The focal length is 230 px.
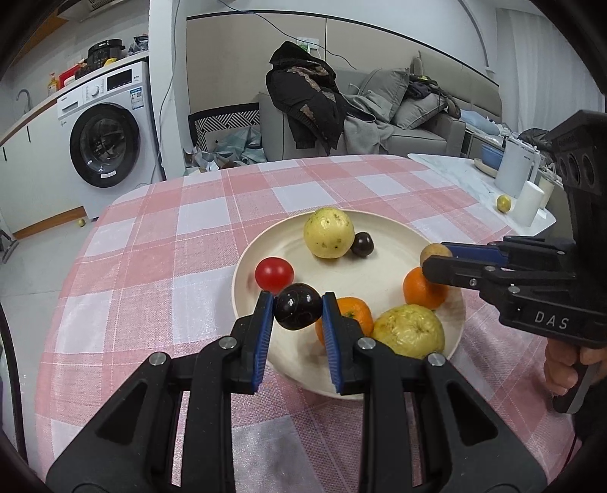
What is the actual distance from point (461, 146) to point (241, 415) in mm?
1932

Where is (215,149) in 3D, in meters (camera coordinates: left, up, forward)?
(0.594, 0.644, 1.549)

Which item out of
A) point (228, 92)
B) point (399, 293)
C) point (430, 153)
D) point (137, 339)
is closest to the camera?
point (137, 339)

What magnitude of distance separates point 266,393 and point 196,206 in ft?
0.88

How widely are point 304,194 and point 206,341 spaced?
9.68 inches

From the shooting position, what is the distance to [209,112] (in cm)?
142.9

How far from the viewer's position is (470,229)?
0.28 meters

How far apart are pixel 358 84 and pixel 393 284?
6.106 feet

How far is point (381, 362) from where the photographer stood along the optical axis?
6.7 cm

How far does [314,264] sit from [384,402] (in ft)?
0.57

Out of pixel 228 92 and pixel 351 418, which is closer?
pixel 351 418

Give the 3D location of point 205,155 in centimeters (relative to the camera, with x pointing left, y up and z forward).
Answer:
(54.2, 48.4, 124.3)

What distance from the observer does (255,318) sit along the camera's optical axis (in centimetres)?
9.5

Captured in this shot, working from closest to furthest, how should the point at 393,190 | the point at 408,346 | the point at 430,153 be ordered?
the point at 408,346 < the point at 393,190 < the point at 430,153

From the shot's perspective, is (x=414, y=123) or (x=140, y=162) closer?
(x=140, y=162)

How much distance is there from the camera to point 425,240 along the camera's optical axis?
21.5 centimetres

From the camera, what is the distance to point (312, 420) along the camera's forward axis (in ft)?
0.38

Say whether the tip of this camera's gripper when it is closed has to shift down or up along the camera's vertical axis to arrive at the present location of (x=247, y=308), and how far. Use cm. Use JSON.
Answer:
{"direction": "down", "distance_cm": 1.9}

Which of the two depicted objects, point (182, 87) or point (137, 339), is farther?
point (182, 87)

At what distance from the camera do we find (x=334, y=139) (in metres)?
1.02

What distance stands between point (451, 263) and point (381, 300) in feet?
0.26

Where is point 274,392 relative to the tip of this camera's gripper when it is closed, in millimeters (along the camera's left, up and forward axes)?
(15, -69, 0)

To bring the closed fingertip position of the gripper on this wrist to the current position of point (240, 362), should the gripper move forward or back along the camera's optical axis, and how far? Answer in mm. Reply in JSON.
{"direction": "back", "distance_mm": 57}

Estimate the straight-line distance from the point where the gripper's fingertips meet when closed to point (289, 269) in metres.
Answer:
0.06

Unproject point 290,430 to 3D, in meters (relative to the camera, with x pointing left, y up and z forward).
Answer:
(0.004, -0.121, 0.108)

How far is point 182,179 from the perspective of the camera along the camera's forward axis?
1.294 feet

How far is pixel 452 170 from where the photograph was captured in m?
0.75
